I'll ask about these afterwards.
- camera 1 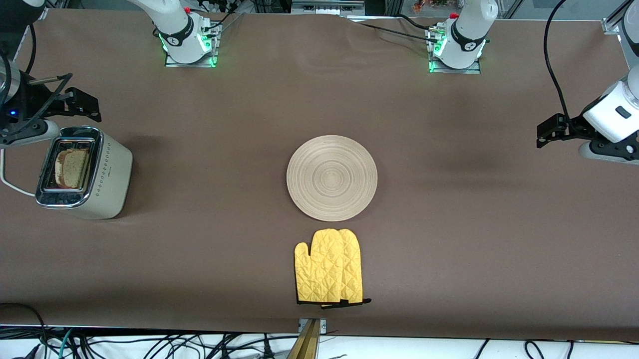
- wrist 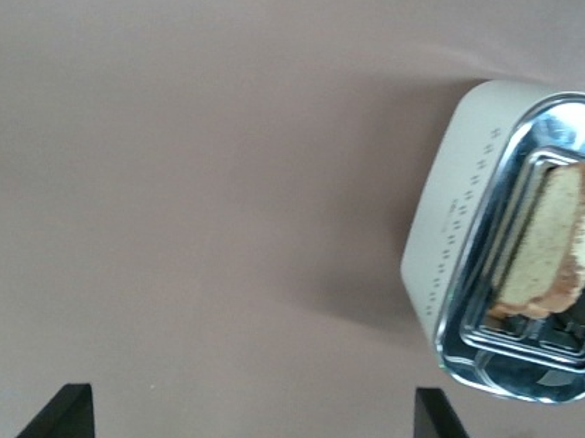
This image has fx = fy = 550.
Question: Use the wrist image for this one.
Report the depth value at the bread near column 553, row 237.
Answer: It's 36.2 centimetres away.

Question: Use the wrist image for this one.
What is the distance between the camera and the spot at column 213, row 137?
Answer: Close to 56.8 centimetres.

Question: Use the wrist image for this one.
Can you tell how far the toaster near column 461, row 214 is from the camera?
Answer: Estimated at 43.9 centimetres.

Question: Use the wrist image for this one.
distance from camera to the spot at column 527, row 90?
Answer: It's roughly 43.2 centimetres from the lens.

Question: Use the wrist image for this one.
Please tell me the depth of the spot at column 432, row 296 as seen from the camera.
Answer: Somewhere near 46.5 centimetres.

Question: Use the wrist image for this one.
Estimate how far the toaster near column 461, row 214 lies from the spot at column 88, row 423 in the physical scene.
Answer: Somewhere around 35.2 centimetres.

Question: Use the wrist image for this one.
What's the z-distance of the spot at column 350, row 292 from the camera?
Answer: Approximately 61.9 centimetres.

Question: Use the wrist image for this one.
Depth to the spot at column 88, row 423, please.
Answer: Close to 15.0 centimetres.

